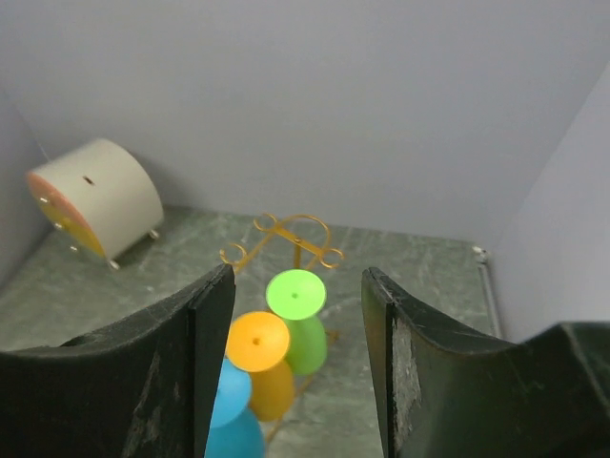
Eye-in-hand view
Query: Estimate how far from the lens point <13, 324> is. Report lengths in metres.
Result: 0.796 meters
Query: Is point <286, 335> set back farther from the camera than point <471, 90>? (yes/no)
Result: no
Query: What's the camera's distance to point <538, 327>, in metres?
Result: 0.724 meters
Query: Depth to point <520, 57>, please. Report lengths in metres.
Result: 0.639 meters
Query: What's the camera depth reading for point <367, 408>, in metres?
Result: 0.708 meters
